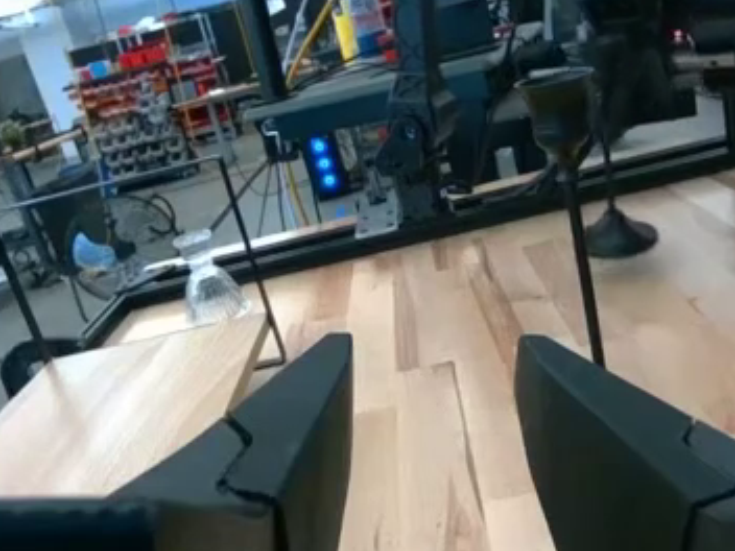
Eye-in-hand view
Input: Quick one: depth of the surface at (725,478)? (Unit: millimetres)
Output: about 62 millimetres
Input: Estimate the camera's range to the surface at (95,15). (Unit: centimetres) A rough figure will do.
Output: about 361 centimetres
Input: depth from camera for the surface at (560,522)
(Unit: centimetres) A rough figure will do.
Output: about 9 centimetres
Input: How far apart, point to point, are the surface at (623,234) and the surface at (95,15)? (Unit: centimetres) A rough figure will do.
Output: about 376 centimetres
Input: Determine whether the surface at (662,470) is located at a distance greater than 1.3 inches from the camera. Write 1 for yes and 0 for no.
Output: 1
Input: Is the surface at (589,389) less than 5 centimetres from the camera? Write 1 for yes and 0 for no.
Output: 0
